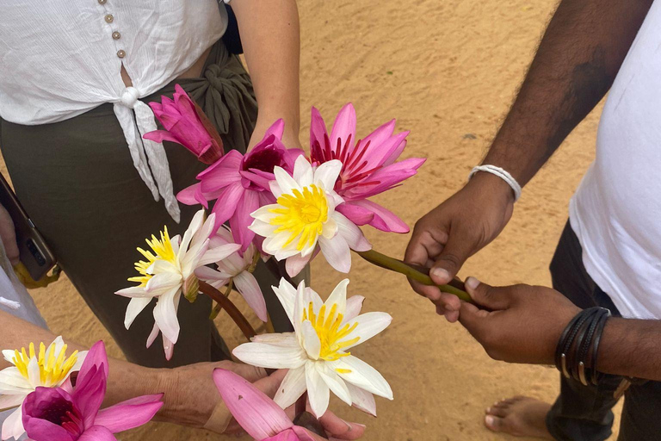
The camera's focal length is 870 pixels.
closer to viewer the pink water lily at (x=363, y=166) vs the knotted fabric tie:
The pink water lily
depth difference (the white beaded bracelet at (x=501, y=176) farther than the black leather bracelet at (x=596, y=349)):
5 inches
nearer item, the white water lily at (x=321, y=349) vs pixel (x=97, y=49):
The white water lily at (x=321, y=349)
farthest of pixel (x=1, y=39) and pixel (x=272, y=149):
Pixel (x=1, y=39)
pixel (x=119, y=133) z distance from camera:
40 inches
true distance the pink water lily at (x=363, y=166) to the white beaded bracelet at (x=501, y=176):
13 inches
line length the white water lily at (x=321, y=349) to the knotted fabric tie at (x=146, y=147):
17 inches
